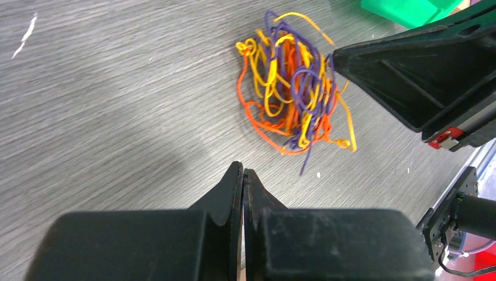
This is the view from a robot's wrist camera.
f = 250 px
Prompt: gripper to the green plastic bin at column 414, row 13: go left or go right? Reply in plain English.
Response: The green plastic bin at column 414, row 13? right.

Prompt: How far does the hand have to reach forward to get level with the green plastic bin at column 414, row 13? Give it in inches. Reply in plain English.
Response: 7.3 inches ahead.

